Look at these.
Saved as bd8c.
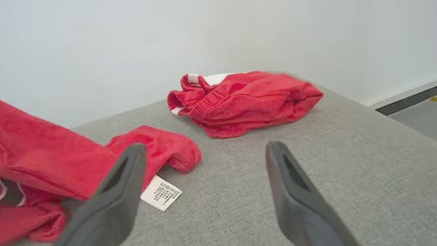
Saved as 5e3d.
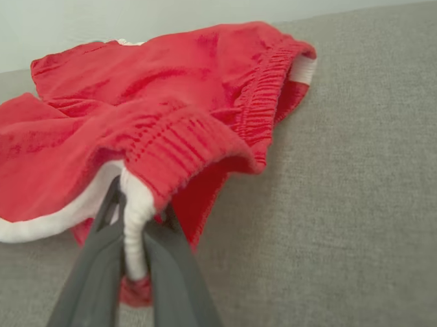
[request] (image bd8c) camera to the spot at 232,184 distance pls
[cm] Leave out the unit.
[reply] 27.3
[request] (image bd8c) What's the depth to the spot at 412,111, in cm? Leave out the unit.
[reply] 95.8
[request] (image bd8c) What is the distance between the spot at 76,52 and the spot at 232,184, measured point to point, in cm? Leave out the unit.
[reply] 47.0
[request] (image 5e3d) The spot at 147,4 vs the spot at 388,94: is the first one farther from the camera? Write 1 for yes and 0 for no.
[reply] 1
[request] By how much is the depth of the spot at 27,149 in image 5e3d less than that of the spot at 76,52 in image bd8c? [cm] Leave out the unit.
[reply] 39.9
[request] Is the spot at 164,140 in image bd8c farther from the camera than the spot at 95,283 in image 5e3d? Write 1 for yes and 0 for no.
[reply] 1
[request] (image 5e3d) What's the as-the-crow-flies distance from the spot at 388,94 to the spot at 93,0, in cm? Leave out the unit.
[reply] 51.6
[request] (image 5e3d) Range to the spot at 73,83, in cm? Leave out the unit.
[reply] 29.7
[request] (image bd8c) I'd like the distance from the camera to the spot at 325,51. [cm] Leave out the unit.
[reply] 76.3
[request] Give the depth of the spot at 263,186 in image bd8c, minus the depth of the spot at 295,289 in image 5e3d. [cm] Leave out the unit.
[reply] 12.8
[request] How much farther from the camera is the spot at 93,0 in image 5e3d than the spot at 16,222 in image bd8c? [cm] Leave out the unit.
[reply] 29.7
